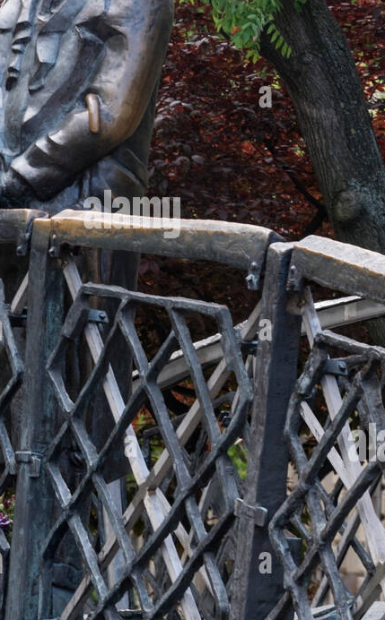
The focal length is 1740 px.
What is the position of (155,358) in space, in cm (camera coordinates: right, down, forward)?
(-10, 13, 462)

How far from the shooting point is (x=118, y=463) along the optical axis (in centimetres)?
566

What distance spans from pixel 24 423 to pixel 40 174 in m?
0.96

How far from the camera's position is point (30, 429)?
206 inches

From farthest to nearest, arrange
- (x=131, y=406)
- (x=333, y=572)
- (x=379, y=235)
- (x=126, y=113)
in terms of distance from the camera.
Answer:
(x=379, y=235) > (x=126, y=113) > (x=131, y=406) > (x=333, y=572)

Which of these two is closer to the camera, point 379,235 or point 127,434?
point 127,434

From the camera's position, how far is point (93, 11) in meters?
5.91

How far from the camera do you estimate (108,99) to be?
19.1 ft

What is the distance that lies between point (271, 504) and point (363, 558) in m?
1.86

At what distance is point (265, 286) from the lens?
435cm

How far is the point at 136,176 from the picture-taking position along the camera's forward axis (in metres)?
6.06

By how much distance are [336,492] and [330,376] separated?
63 cm

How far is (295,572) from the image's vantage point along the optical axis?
413 centimetres

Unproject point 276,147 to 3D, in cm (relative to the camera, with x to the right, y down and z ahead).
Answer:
(53, -103, 1099)

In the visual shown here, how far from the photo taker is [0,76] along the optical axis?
6.06m

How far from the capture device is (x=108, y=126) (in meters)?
5.79

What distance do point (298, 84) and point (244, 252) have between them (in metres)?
5.31

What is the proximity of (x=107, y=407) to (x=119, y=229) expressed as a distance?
1033 mm

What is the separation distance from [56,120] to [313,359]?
2.09 m

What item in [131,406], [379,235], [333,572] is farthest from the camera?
[379,235]

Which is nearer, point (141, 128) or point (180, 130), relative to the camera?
point (141, 128)

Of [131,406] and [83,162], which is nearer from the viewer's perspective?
[131,406]

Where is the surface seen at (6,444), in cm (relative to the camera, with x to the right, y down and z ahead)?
(-56, 41, 526)
